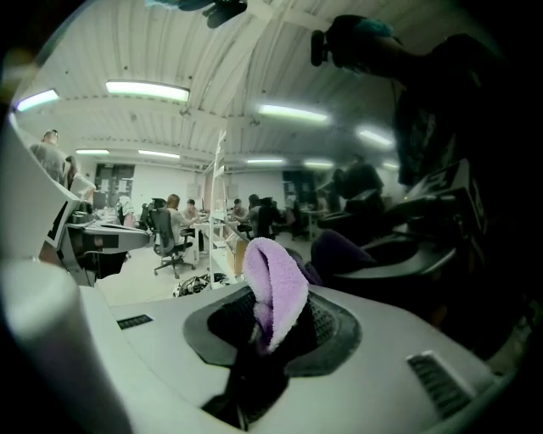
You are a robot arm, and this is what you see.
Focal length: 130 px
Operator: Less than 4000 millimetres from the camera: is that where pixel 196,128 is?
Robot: Yep.
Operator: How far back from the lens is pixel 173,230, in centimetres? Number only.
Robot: 186.0
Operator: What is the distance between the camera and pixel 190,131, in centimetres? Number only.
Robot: 262.7
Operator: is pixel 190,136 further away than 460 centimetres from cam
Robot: Nope.
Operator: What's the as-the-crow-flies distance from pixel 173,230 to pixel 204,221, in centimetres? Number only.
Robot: 102.7
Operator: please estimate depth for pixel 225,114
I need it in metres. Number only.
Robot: 2.112
